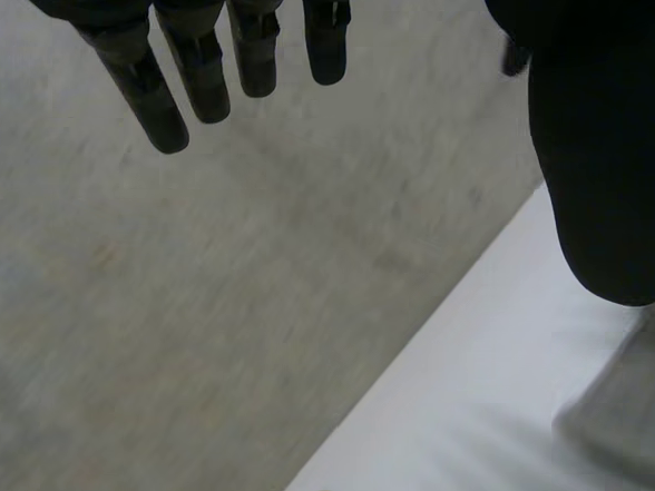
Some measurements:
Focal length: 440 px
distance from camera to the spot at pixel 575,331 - 13.7 inches
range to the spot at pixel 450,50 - 28.8 inches
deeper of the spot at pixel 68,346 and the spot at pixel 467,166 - the spot at pixel 467,166
